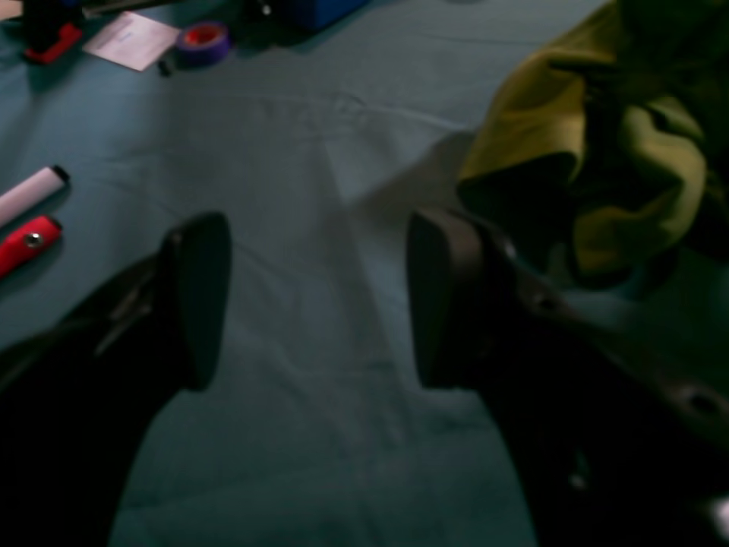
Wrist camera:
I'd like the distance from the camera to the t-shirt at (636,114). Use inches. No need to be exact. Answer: 9 inches
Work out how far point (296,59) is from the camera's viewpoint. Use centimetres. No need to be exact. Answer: 37 centimetres
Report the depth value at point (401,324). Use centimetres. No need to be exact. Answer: 23 centimetres
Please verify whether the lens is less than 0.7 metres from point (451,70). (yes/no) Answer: Yes
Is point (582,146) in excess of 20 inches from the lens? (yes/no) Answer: No
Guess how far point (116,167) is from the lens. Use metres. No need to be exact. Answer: 0.31 metres
